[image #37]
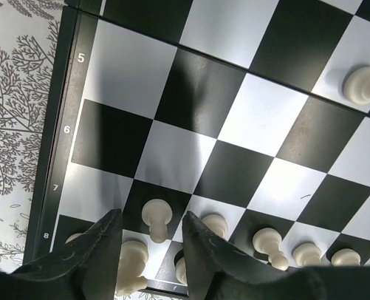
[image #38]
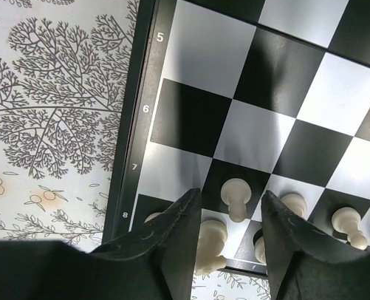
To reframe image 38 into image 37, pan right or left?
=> right
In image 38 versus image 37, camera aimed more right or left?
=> left
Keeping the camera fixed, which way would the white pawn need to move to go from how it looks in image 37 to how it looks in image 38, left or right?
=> right
